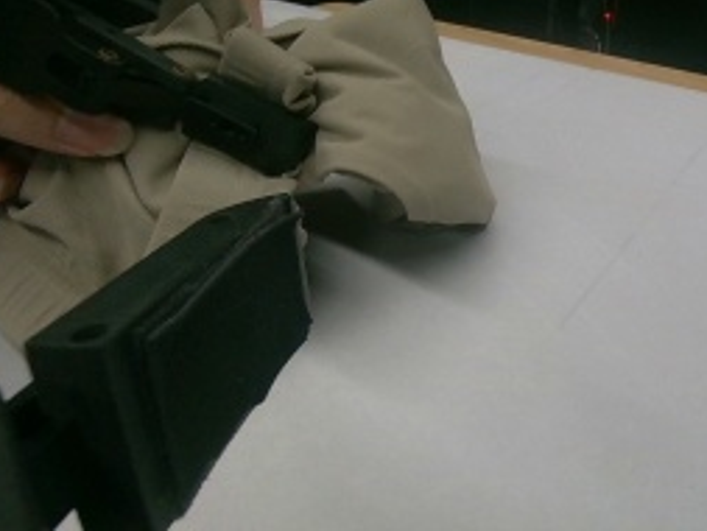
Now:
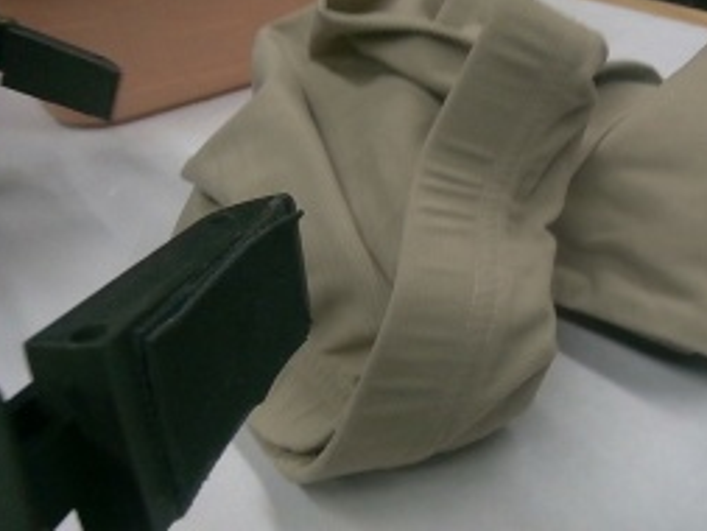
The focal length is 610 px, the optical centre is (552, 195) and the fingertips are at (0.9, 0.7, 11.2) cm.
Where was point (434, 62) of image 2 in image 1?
[197, 66]
